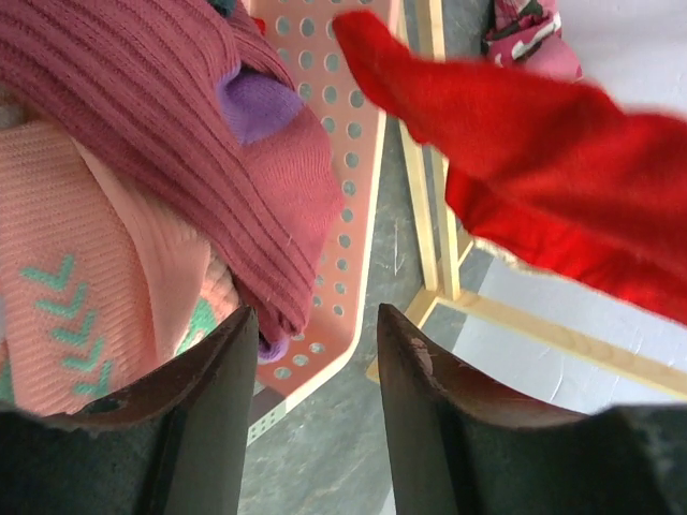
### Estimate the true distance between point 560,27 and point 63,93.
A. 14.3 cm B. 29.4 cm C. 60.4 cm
C

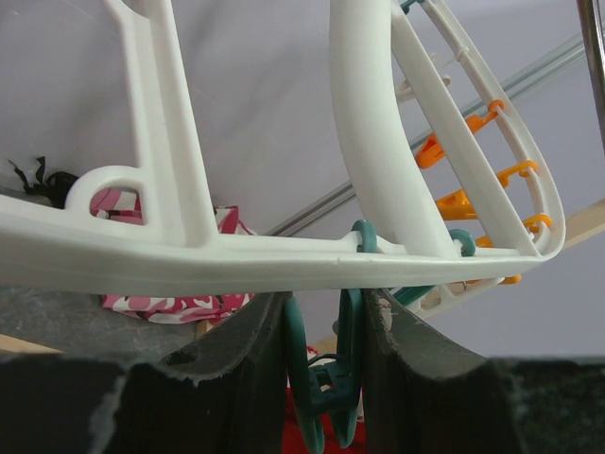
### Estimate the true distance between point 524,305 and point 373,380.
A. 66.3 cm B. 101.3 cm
A

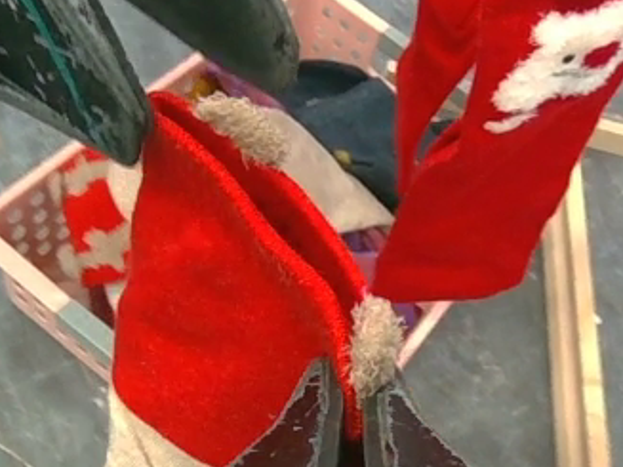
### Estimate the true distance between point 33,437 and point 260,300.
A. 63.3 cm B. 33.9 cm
B

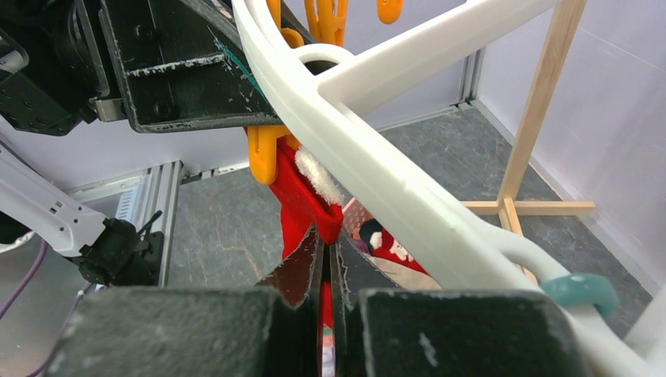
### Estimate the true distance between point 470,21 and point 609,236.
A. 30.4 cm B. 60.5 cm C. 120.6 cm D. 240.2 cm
B

